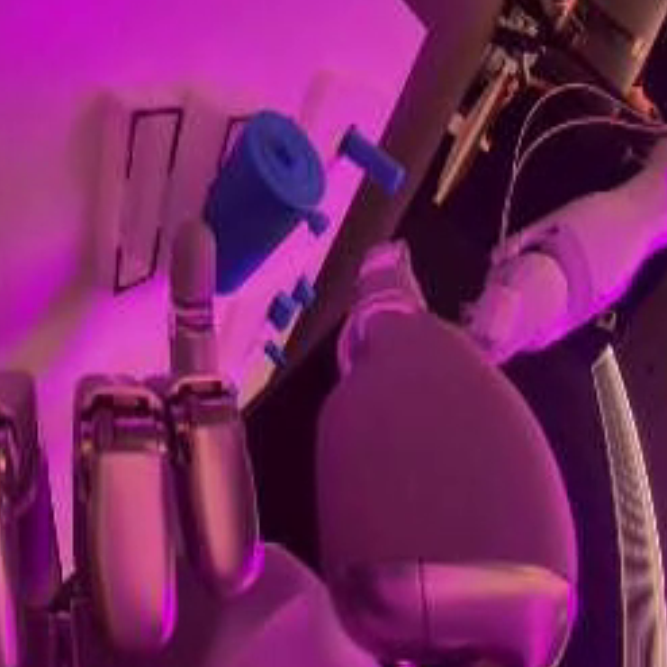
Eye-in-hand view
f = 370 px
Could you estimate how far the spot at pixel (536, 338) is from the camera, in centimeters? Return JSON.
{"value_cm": 39.9}
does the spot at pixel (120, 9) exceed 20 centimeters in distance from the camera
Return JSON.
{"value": false}
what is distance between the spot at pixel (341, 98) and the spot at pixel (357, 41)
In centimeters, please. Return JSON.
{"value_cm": 2.9}
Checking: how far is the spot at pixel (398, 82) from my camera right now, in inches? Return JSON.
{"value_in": 10.9}
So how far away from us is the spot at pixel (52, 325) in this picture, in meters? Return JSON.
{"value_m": 0.102}
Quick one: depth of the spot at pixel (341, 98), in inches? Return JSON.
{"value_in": 8.0}
